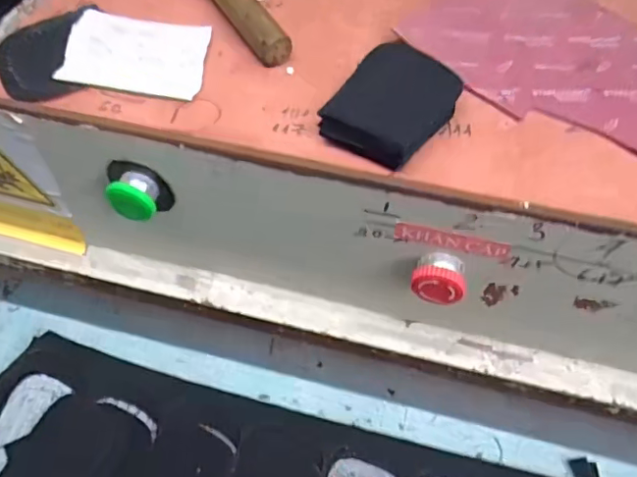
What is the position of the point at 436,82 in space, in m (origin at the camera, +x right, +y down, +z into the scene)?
(0.086, -0.114, 0.412)

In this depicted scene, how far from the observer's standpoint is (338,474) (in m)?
0.520

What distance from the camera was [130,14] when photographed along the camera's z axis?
0.503 meters

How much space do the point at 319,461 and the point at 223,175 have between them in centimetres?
28.6

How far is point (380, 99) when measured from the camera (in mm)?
402

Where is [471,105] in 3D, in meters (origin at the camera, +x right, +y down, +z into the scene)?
(0.117, -0.101, 0.429)

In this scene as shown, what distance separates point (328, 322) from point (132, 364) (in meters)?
0.228

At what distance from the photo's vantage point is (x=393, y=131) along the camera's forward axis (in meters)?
0.387

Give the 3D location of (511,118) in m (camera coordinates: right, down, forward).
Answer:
(0.146, -0.091, 0.424)

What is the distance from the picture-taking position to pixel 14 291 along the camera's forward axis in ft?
2.127

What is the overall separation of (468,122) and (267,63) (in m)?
0.168

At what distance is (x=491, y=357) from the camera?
475 millimetres

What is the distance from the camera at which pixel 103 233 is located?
530mm

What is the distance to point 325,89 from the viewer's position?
44.8 cm

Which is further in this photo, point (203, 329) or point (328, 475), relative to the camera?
point (203, 329)

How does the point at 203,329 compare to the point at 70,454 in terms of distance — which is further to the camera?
the point at 203,329

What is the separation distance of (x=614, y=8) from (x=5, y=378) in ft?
2.224

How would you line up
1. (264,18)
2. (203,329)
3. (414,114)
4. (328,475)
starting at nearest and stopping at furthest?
(414,114) < (264,18) < (328,475) < (203,329)

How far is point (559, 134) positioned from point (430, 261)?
13.4 centimetres

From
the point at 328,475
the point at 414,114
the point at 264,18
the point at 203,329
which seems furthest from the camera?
the point at 203,329

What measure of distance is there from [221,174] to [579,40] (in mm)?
339

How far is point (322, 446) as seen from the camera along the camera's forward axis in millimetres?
530

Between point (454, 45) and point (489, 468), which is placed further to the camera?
point (489, 468)
